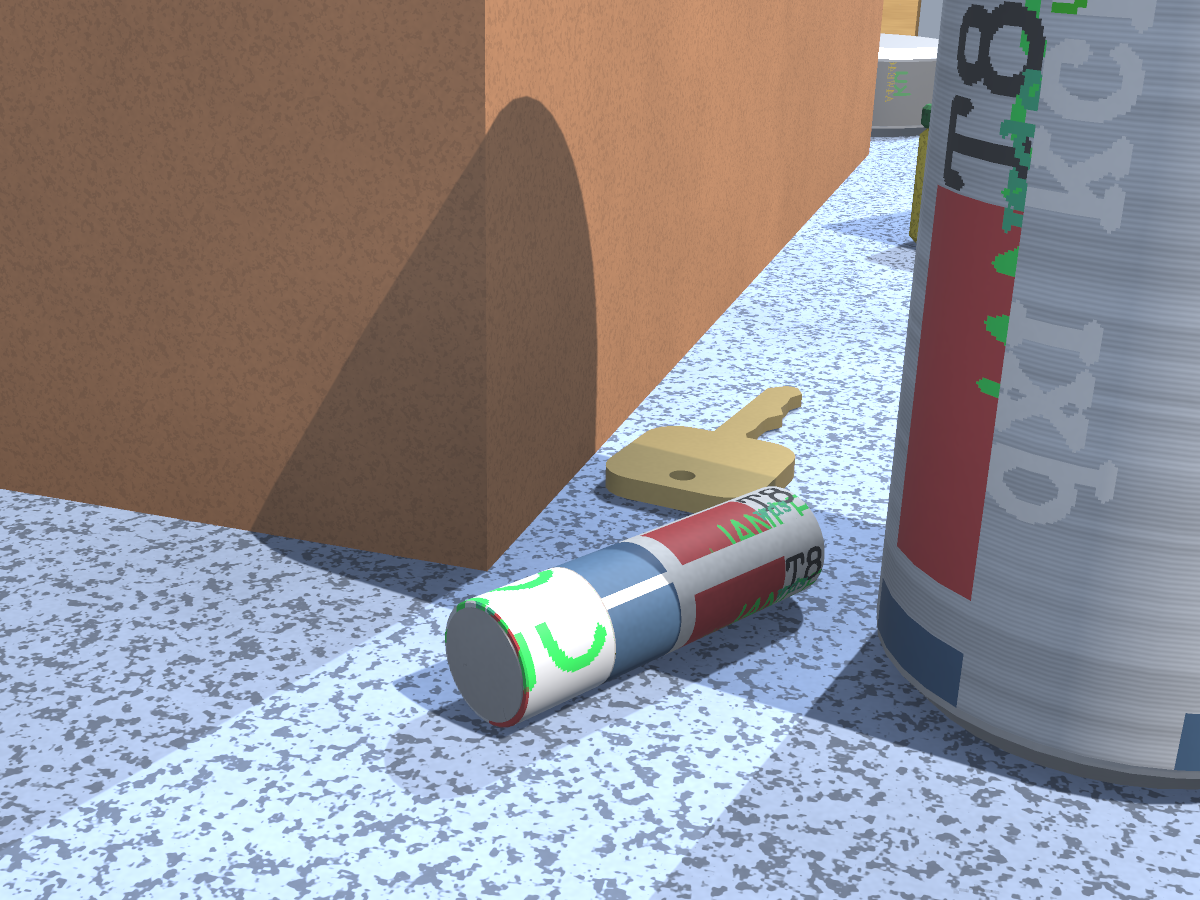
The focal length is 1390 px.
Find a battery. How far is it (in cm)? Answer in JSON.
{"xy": [629, 604], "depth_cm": 15.4}
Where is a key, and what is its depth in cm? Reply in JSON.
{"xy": [707, 458], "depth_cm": 21.8}
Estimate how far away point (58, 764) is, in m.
0.143
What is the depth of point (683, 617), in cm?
16.0
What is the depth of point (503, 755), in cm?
14.6
